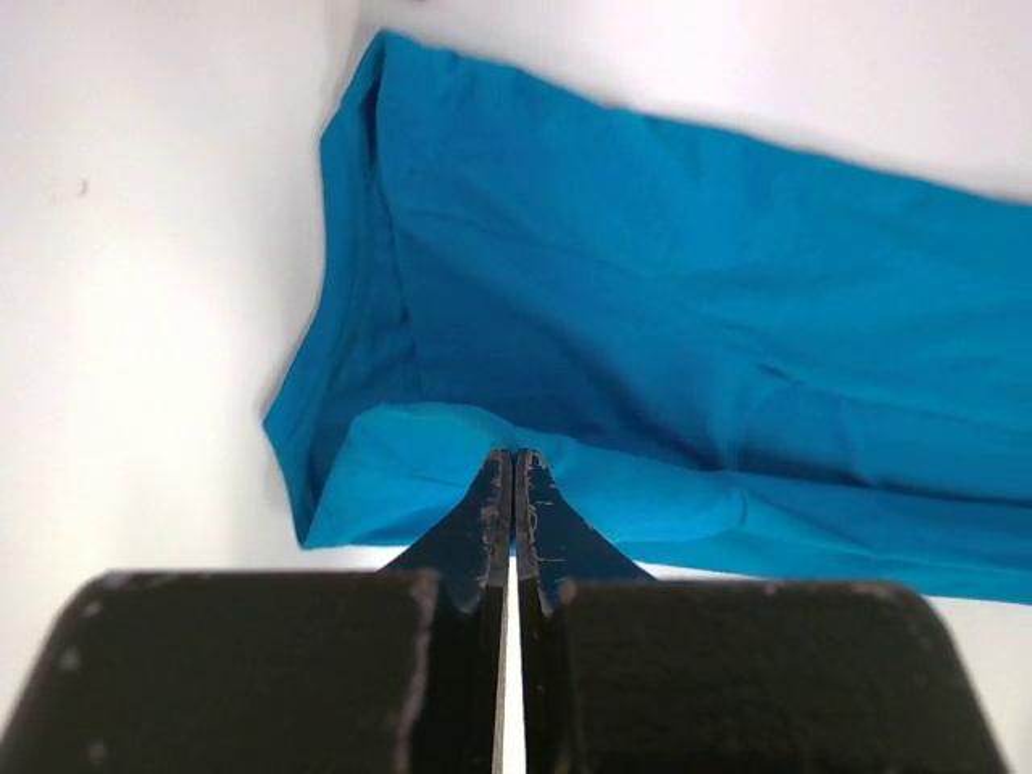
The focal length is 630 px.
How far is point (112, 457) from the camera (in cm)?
32.3
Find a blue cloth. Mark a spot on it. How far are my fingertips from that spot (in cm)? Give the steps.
Where the fingertips would meet: at (506, 447), depth ≈ 14.9 cm
Blue cloth: at (758, 347), depth ≈ 31.0 cm
Ahead = object depth - fingertip depth = 31.0 - 14.9 = 16.1 cm
Right of the fingertips ≈ 12.2 cm
Down from the fingertips ≈ -3.0 cm
Distance = √(ahead² + right² + down²) = √(16.1² + 12.2² + (-3.0)²) = 20.4 cm
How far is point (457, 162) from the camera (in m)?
0.28
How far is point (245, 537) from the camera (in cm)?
33.8
